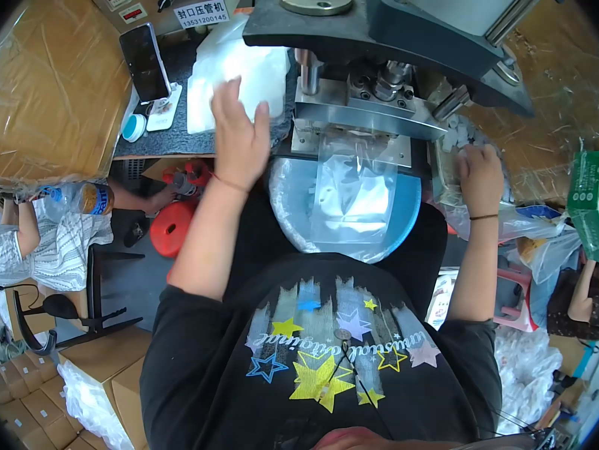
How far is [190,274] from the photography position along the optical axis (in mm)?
323

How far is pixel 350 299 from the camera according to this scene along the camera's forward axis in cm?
36.4

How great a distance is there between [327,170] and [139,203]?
1036mm

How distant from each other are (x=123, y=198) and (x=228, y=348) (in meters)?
1.044

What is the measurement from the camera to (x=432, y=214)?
0.559 meters

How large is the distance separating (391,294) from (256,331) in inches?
9.90

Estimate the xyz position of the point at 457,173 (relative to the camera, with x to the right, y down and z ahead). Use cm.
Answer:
(30.0, -9.7, 35.8)

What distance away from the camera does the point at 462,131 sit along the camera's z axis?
0.356m

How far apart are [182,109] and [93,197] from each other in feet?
1.337

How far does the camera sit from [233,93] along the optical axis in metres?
0.258

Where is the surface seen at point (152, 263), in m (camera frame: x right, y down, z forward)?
(-0.799, 0.209, 1.069)

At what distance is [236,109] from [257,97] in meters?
0.131

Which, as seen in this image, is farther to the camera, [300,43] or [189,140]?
[189,140]

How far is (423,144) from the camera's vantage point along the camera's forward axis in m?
0.401

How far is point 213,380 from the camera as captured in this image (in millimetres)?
194

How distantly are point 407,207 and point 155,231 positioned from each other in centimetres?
101.9

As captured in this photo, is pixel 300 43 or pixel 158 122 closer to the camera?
pixel 300 43

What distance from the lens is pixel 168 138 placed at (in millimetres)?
385

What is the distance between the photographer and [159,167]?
84.2 cm

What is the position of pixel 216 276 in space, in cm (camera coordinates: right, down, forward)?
(-13.2, 8.2, 35.0)
